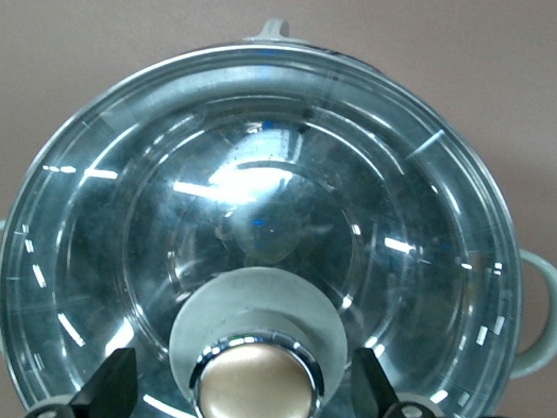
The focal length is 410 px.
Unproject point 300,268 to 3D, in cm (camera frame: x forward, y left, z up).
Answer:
(20.7, -1.1, -3.0)

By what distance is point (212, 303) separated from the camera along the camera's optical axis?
0.150 metres

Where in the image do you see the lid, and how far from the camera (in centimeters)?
(245, 253), 20.6 centimeters

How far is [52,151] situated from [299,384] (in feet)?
0.464

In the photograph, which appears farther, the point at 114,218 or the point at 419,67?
the point at 419,67

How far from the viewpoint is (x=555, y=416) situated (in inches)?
13.53

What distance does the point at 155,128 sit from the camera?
0.184 m

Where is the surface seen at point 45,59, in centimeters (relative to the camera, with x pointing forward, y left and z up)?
(29.7, 17.3, 11.1)

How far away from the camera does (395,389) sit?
204 millimetres

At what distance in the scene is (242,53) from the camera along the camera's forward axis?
0.163 m

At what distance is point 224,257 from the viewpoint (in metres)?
0.206

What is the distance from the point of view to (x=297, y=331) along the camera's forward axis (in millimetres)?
143

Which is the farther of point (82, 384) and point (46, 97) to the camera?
point (46, 97)

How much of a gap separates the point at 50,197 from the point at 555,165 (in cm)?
33.8

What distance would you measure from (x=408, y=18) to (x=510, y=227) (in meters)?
0.184

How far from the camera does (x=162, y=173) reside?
0.195 meters

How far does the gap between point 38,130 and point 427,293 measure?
292 mm

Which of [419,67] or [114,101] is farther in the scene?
[419,67]
